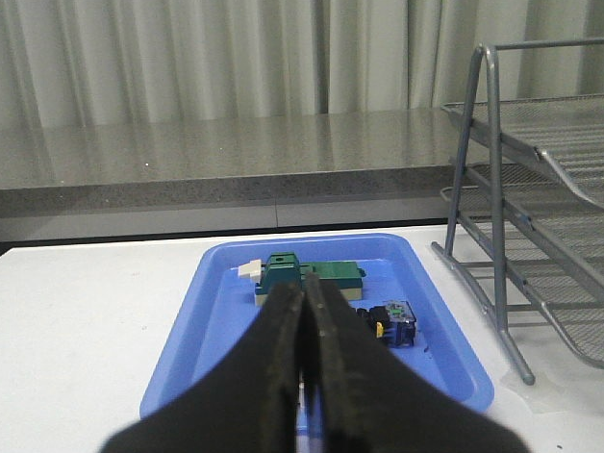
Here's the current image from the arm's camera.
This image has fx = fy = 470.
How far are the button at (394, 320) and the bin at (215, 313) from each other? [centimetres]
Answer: Straight line: 20.3 centimeters.
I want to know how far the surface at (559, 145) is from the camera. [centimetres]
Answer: That's 51.3 centimeters.
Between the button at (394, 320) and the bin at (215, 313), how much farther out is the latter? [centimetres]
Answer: Around 8.7 centimeters deeper.
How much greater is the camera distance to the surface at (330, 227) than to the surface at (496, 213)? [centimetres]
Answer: That's about 32.8 centimeters.
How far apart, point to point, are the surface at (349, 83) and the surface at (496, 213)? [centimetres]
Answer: It's about 90.0 centimeters.
